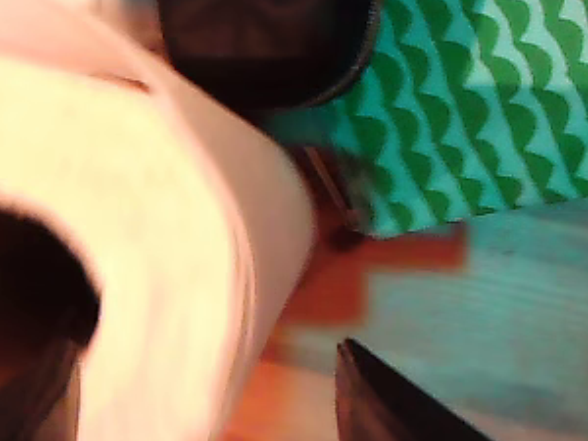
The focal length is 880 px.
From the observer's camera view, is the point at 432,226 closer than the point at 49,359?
No

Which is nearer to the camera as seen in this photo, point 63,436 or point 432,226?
point 63,436

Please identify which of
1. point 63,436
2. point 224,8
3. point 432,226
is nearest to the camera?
point 63,436

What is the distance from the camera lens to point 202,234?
0.491ft

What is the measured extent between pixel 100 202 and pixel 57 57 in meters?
0.029

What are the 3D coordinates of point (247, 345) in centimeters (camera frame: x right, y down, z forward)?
(-0.8, 2.2, 15.7)

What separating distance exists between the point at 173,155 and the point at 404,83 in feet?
0.682

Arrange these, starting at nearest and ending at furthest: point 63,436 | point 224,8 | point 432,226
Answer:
1. point 63,436
2. point 224,8
3. point 432,226

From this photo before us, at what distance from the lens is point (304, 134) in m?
0.357

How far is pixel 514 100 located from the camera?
0.333 meters

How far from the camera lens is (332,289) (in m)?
0.362

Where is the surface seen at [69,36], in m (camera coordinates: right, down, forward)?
(-0.041, -0.034, 0.157)

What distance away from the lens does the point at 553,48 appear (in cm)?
33.2

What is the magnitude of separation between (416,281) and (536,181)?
0.199ft

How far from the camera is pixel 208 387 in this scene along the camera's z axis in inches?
5.97

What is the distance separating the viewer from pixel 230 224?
0.150 meters

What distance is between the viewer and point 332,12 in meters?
0.298

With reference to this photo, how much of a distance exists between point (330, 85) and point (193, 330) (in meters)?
0.179

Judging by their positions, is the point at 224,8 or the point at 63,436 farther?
the point at 224,8

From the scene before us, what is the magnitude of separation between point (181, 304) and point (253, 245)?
17 millimetres

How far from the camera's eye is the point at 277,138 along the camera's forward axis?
36.0 centimetres

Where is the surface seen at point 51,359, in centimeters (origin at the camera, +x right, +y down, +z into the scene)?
(-3.3, 1.9, 12.0)

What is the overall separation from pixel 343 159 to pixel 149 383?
0.684ft
